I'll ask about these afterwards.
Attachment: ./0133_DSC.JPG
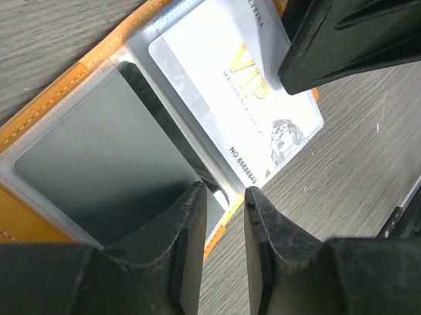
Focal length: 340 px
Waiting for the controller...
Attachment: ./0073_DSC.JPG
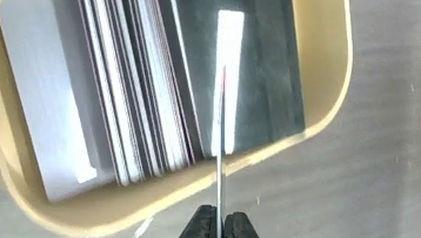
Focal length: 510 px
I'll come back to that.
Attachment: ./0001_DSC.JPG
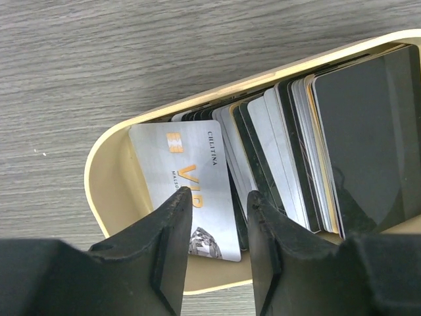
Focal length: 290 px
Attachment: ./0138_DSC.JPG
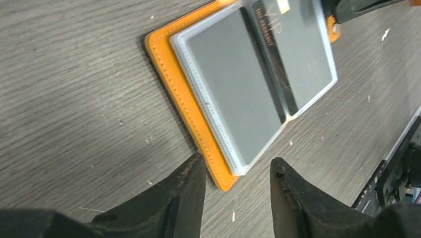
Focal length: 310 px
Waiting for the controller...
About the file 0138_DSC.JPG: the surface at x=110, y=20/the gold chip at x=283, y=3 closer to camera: the surface at x=110, y=20
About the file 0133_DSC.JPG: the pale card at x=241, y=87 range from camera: 14.9 centimetres
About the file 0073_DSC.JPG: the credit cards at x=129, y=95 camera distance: 21.8 centimetres
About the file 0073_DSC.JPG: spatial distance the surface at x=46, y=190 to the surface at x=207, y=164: 7.1 centimetres
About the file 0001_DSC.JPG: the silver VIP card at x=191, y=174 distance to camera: 15.4 centimetres
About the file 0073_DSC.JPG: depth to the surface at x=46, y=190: 20.9 centimetres
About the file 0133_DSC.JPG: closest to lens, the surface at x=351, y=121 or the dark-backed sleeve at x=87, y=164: the dark-backed sleeve at x=87, y=164
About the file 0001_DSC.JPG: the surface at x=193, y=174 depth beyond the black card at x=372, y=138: 2.7 centimetres
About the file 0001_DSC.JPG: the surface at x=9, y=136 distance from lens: 19.3 centimetres
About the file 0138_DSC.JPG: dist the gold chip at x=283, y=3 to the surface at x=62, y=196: 17.5 centimetres
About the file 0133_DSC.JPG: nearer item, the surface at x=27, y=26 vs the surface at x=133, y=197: the surface at x=27, y=26
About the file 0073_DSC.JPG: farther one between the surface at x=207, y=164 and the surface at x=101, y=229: the surface at x=207, y=164
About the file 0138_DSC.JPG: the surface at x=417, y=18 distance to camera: 44.0 centimetres
